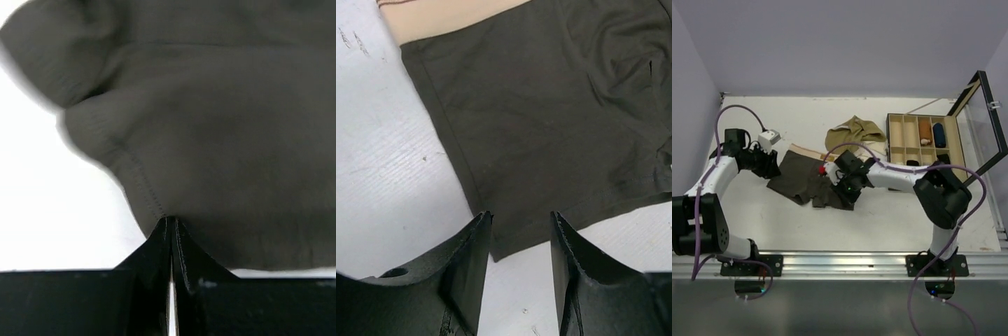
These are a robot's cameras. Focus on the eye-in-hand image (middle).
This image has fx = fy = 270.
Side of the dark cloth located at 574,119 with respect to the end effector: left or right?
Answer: right
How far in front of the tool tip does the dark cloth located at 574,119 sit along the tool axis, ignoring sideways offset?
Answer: 102 mm
